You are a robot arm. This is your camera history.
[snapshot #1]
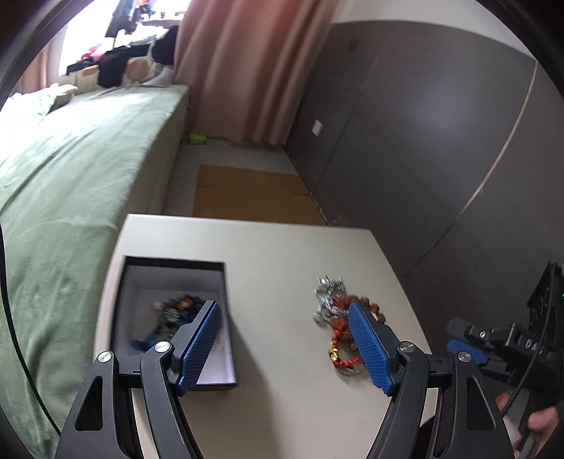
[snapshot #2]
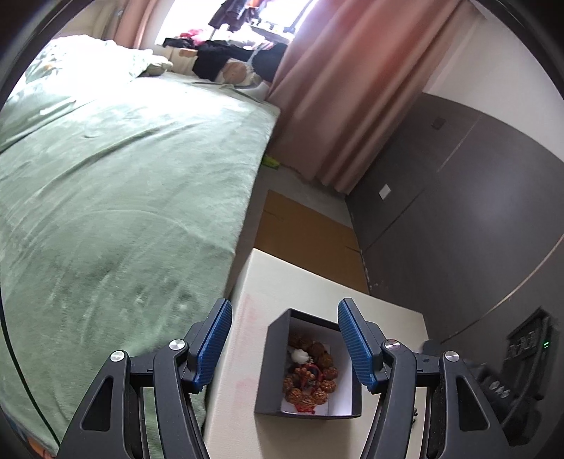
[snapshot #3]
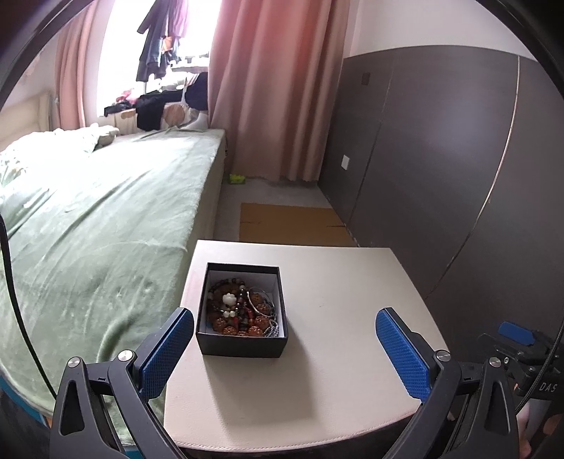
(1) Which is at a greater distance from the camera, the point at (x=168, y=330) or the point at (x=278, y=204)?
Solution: The point at (x=278, y=204).
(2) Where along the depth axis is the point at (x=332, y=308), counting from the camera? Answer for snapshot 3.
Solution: 0.332 meters.
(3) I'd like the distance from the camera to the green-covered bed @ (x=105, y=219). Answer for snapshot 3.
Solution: 0.410 meters.
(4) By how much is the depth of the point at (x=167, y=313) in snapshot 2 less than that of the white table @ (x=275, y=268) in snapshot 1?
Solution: 0.078 meters.
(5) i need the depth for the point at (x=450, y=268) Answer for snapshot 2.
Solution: 0.680 meters.
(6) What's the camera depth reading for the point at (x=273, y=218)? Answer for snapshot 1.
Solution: 1.040 meters.
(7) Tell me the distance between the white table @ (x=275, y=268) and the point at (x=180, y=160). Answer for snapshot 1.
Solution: 1.208 meters.
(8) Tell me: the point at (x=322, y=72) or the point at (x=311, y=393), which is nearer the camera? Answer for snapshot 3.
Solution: The point at (x=311, y=393).
